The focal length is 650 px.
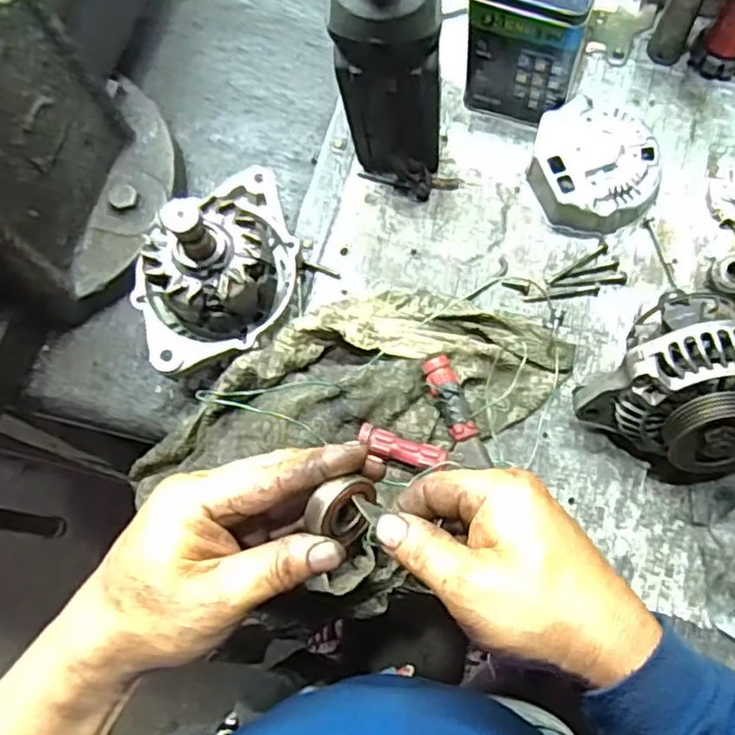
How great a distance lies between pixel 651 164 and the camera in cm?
54.2

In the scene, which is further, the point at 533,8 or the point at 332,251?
the point at 332,251

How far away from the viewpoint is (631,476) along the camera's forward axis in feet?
1.602

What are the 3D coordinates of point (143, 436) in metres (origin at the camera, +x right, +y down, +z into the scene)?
(-0.190, 0.063, 0.590)

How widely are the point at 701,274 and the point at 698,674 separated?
384 millimetres

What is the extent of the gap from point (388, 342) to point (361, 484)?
9.10 inches

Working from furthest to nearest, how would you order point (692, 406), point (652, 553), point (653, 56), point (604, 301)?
point (653, 56) > point (604, 301) > point (652, 553) > point (692, 406)

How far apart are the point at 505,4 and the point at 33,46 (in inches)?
13.27

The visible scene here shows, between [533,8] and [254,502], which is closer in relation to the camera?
[254,502]

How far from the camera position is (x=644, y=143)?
550mm

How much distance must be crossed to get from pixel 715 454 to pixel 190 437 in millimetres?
397

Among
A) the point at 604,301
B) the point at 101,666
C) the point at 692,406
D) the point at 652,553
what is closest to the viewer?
the point at 101,666

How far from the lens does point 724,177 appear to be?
1.795 feet

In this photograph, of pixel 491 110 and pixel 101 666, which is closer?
pixel 101 666

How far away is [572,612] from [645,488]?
265mm

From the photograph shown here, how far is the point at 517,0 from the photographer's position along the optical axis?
502 millimetres

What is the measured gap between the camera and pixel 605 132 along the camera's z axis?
554mm

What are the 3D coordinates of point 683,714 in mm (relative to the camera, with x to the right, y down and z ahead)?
(130, 143, 240)

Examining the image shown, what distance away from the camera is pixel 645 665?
24.7cm

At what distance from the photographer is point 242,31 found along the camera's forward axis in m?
0.707

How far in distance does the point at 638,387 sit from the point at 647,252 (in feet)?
0.591

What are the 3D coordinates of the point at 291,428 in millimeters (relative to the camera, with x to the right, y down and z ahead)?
(-53, 48, 489)

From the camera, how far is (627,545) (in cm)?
47.3
